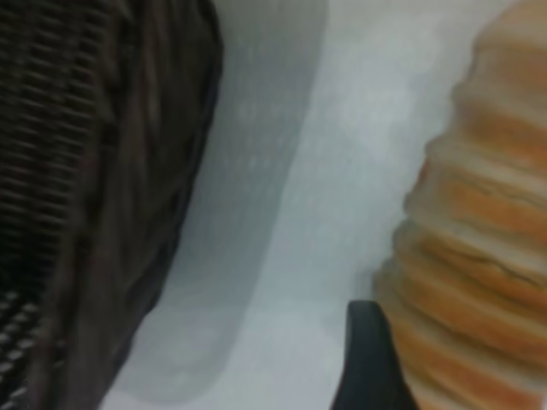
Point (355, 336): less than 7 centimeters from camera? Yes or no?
no
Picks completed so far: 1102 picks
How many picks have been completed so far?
So far, 1102 picks have been completed.
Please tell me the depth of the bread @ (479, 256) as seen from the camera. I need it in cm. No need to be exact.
~15 centimeters
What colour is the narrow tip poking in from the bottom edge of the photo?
Black
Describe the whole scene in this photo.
A dark, woven-looking item fills the left side, and a ridged, golden-brown item that looks like bread or pastry is on the right. Between them is a pale, plain surface with a soft shadow on it. A black tip, probably part of the gripper, pokes in from the bottom edge.
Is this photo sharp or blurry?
Blurry
